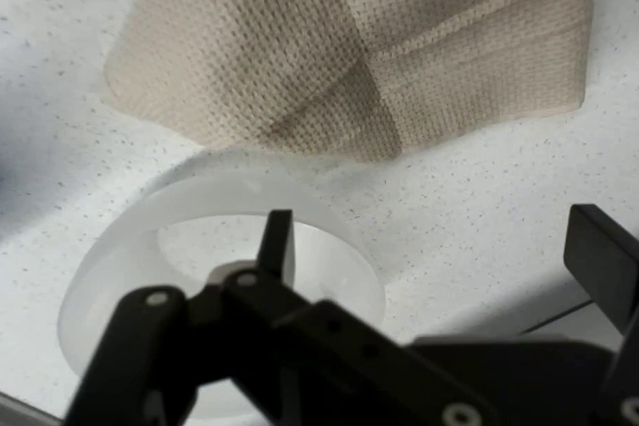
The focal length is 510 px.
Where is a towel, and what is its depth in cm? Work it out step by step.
Location: (358, 44)
Opposite edges: (114, 43), (589, 43)
Span in the image = 589 - 114 = 475 px
Physical span ≈ 29.8 cm
Depth = focal length × physical span / span in the image = 510 × 29.8 / 475 = 32.0 cm
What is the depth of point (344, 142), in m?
0.345
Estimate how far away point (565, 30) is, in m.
0.324
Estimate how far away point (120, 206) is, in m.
0.354
